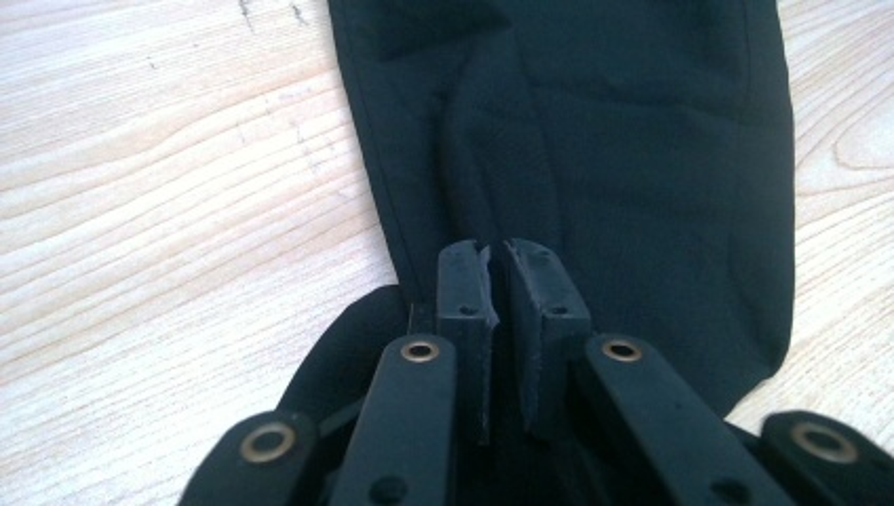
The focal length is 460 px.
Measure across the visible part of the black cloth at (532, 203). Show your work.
Physical size ≈ 13.7 cm
Endpoints: (376, 202), (791, 207)
Size in the image = √((791 − 376)² + (207 − 202)²) = 415 px
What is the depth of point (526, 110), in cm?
17.0
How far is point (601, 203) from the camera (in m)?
0.150
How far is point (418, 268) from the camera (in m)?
0.129
